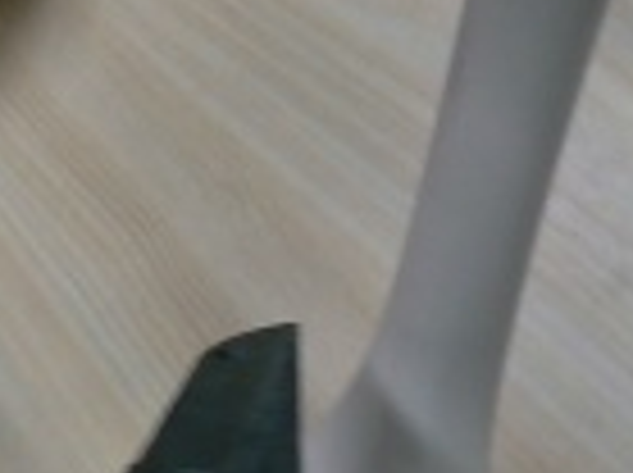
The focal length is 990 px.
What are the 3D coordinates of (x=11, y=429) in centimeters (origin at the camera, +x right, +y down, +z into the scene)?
(-6.0, 3.8, 19.8)

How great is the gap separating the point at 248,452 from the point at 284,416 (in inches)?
0.60

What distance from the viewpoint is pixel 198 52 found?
0.239 meters

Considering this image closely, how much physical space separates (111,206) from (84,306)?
0.080 ft

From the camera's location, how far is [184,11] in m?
0.247

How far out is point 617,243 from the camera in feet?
0.614

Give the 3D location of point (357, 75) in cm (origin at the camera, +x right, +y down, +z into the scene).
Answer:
(1.0, -3.5, 22.4)

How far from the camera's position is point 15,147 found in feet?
0.776

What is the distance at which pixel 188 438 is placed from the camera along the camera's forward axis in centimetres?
7.7

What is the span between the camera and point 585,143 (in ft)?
0.659

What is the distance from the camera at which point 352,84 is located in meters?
0.223

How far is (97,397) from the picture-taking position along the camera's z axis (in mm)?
197

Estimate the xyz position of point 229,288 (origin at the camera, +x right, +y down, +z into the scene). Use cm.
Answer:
(-1.7, 1.1, 20.3)

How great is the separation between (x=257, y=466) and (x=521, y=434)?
0.104m

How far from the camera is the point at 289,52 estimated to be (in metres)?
0.233
